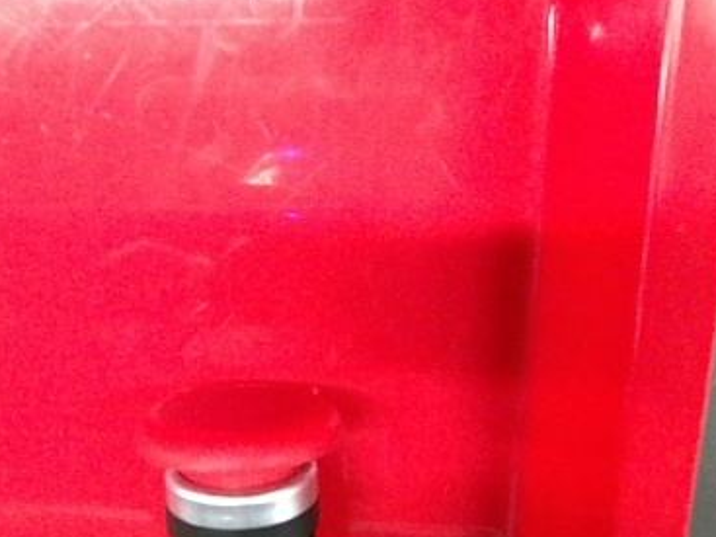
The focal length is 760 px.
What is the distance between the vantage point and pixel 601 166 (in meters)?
0.14

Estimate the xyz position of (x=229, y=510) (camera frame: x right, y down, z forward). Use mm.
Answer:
(-23, 43, 131)

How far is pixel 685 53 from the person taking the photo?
0.12m

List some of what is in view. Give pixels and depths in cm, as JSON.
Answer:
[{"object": "red button", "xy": [240, 450], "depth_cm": 13.2}]

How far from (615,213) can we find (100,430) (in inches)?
4.44

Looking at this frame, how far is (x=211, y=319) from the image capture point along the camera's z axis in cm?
15.6

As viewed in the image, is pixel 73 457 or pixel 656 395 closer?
pixel 656 395

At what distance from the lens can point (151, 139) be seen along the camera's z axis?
148mm

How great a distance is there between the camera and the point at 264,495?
13.2 cm

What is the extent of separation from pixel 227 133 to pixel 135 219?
0.03 metres

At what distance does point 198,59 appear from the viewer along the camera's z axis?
0.480 feet

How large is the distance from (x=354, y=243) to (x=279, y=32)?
0.04 metres

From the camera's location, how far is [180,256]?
0.504 ft

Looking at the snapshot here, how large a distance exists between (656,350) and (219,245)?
8.4 centimetres

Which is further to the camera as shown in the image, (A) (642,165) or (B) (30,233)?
(B) (30,233)

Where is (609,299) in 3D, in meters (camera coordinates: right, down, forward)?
(0.044, 0.006, 0.137)

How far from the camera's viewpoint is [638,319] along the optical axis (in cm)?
13.0
